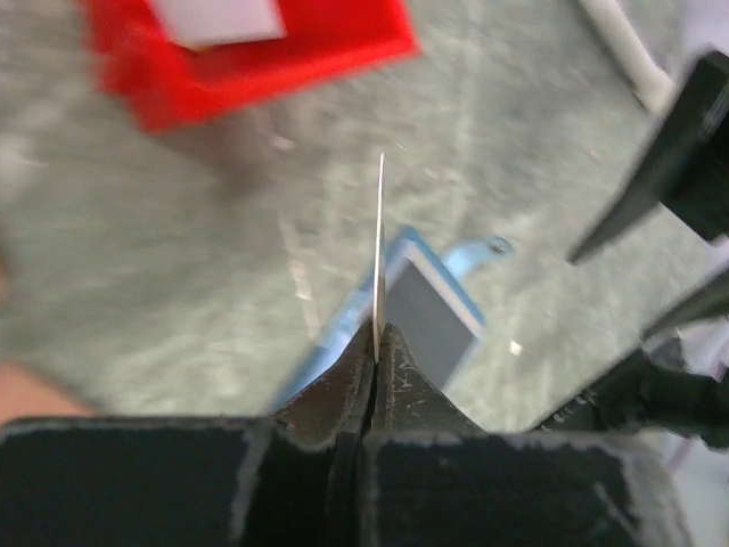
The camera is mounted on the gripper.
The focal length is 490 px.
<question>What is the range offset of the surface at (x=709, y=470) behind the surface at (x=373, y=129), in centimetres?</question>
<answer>32.7</answer>
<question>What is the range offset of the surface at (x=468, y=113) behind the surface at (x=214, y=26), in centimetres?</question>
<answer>11.4</answer>
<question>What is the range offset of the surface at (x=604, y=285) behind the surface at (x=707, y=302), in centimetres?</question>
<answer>24.8</answer>
